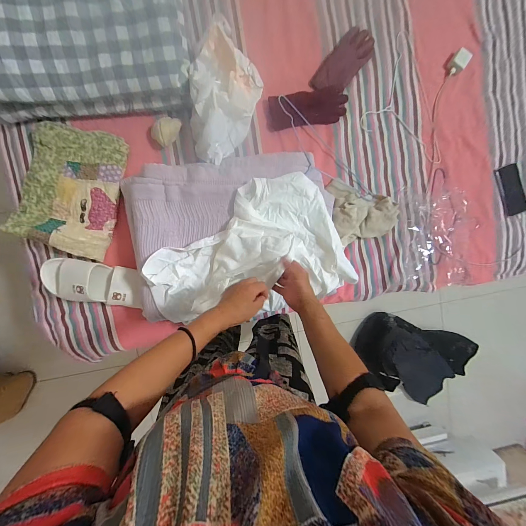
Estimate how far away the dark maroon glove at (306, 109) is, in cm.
69.9
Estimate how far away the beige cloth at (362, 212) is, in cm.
71.3
